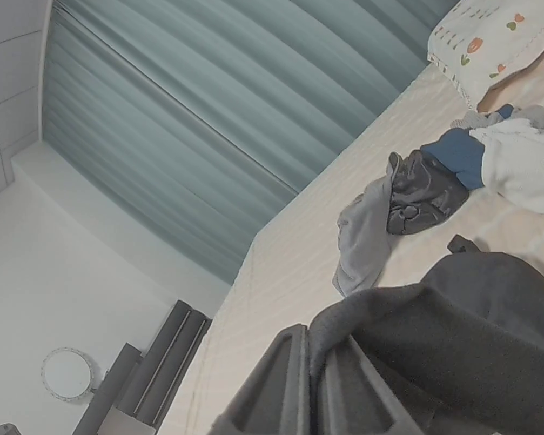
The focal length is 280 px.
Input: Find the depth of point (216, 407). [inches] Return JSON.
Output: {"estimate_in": 31.4}
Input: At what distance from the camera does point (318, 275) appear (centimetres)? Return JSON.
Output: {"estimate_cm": 77.3}
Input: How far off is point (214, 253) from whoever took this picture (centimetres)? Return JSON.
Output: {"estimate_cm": 288.3}
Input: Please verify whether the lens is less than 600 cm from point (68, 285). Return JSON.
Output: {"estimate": true}
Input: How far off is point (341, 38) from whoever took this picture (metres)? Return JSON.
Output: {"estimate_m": 1.262}
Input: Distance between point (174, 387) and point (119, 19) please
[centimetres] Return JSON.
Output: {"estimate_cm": 298.6}
